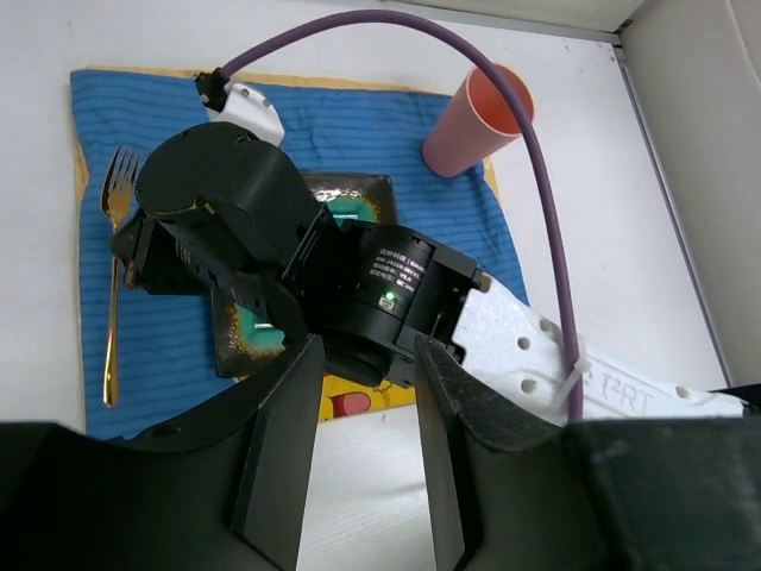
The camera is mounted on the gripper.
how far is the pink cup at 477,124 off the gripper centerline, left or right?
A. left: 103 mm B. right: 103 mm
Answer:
B
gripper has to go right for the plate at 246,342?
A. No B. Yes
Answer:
A
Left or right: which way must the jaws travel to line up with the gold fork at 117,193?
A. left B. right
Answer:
A
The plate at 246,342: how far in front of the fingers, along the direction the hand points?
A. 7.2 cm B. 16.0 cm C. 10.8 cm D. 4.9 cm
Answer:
B
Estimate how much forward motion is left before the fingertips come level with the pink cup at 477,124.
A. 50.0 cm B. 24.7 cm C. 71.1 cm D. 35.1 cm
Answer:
D
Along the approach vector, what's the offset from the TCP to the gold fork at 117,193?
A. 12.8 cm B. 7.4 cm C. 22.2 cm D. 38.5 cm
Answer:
C
